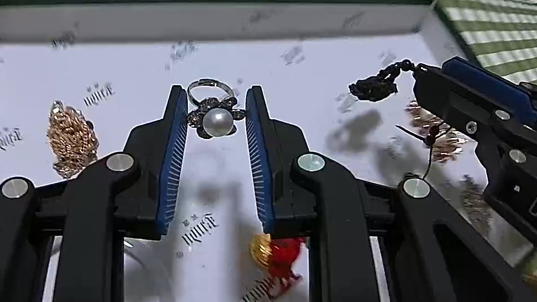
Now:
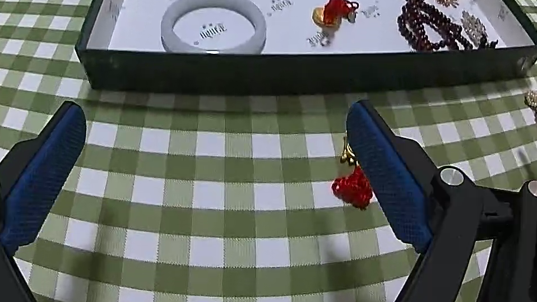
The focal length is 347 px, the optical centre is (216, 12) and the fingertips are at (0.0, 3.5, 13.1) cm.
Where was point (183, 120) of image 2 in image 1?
out of view
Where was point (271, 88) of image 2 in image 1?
out of view
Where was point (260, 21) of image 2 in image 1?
[163, 284]
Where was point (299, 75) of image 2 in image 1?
out of view
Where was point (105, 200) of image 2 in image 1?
out of view
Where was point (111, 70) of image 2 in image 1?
out of view
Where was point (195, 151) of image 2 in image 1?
out of view
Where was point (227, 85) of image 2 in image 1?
out of view
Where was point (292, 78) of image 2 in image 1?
out of view
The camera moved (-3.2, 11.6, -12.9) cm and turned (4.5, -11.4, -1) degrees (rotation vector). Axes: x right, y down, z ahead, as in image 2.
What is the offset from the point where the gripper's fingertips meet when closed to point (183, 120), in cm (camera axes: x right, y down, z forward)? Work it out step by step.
Same point in image 1: out of view, so can't triangulate
Depth: about 17.9 cm
Right of the camera: about -1.8 cm
Down from the camera: about 5.8 cm
Offset = (right, down, depth) - fingertips = (-1.8, 5.8, 17.9) - (0.0, 3.5, 13.1) = (-1.8, 2.3, 4.8) cm
Between the fingers? no
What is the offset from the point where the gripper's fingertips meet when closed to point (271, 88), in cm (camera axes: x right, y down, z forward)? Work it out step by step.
Same point in image 1: out of view, so can't triangulate
Depth: about 18.8 cm
Right of the camera = (x - centre x) * depth / focal length = (271 - 216) * 18.8 / 347 = 3.0 cm
Down from the camera = (y - centre y) * depth / focal length = (88 - 12) * 18.8 / 347 = 4.1 cm
Offset = (right, down, depth) - fingertips = (3.0, 4.1, 18.8) - (0.0, 3.5, 13.1) = (3.0, 0.6, 5.7) cm
Between the fingers? no
